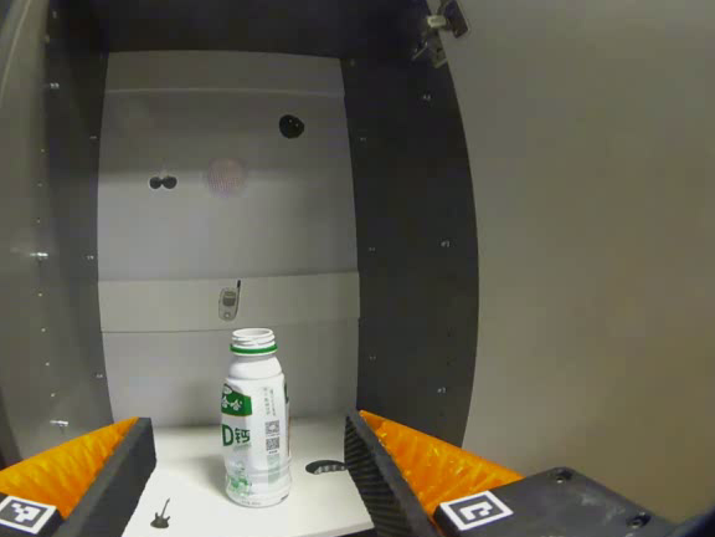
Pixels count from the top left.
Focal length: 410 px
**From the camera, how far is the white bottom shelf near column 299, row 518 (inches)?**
11.4

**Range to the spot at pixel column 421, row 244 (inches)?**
16.0

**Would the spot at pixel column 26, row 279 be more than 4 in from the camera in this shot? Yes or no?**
Yes.

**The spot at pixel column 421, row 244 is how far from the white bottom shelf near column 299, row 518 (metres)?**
0.321

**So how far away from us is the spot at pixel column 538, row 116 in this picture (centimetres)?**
24.0

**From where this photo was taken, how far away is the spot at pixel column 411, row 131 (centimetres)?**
40.1

